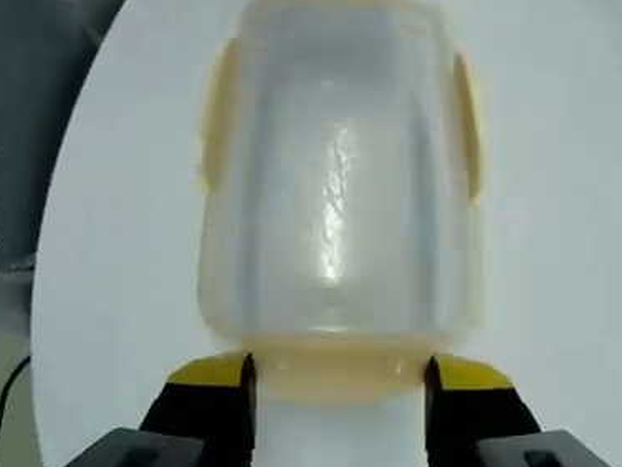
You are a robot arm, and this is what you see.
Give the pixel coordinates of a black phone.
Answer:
not in this picture
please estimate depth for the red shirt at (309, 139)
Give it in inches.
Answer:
not visible
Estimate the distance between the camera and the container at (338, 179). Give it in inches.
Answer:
7.8
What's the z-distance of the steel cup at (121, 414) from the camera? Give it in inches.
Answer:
steel cup not found
